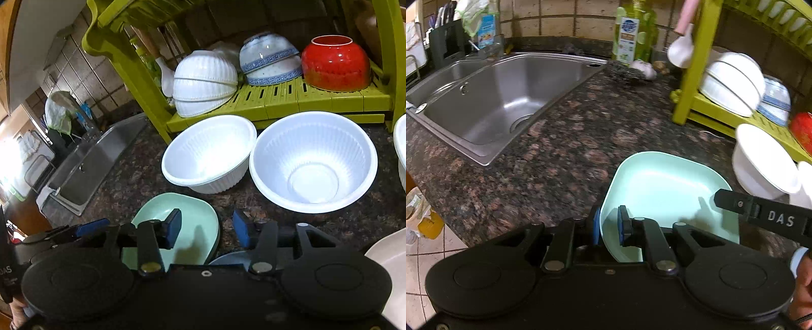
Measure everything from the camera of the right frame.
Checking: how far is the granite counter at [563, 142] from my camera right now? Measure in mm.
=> Somewhere near 251 millimetres.
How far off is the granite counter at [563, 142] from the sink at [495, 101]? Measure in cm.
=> Estimated: 52.8 centimetres.
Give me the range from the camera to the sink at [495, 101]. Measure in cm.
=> I'd say 57.6 centimetres.
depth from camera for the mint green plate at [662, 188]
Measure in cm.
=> Approximately 19.8 centimetres.
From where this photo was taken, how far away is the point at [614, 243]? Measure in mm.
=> Maybe 147 millimetres.
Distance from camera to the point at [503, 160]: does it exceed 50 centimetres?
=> no
